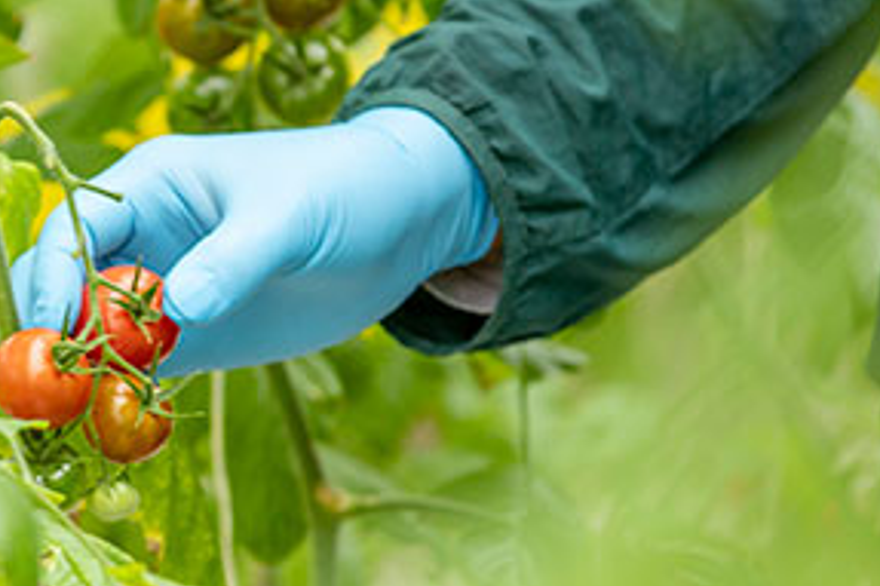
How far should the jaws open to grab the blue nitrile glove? 0.08 m
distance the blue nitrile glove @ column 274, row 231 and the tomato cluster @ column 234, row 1 0.18 m
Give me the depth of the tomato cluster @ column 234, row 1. 1.30 m
